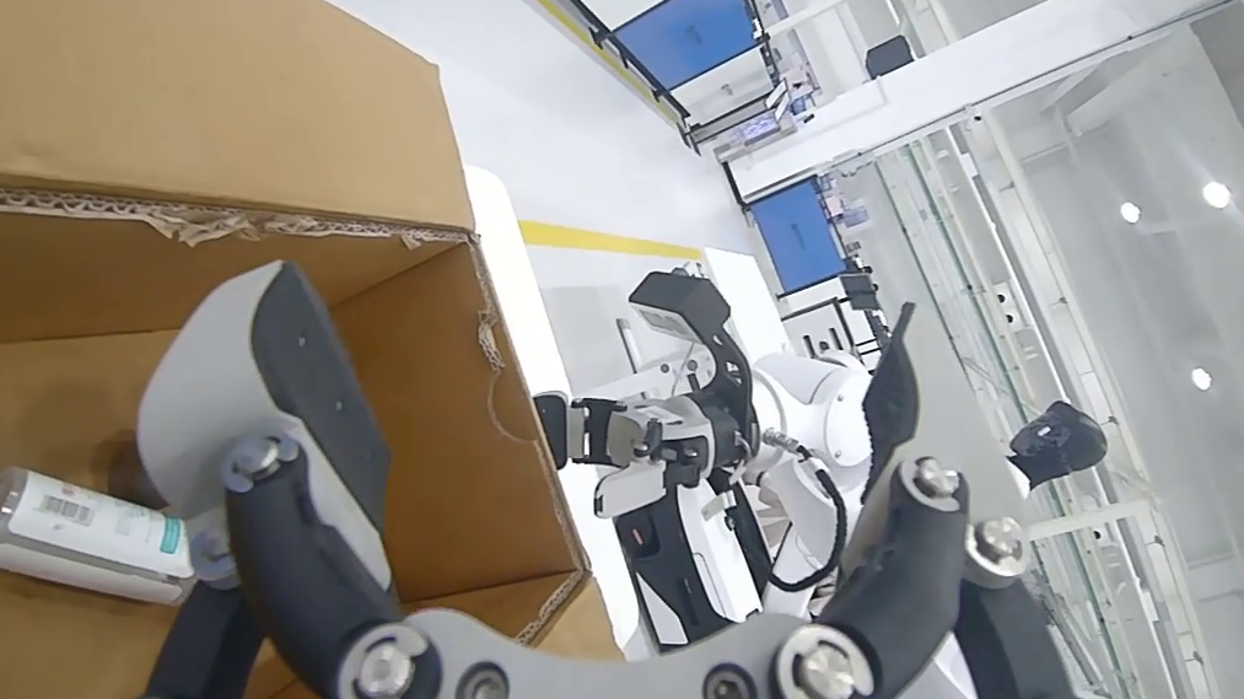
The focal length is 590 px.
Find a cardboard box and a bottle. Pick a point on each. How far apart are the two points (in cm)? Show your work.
Cardboard box: at (65, 114), depth ≈ 18.2 cm
Bottle: at (48, 528), depth ≈ 23.1 cm
Offset across the image ≈ 16.9 cm
Depth offset = 23.1 - 18.2 = 4.9 cm
Straight-line distance = √(offset across the image² + depth offset²) = √(16.9² + 4.9²) = 17.6 cm
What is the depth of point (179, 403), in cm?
7.9
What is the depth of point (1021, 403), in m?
6.273
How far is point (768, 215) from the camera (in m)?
6.131
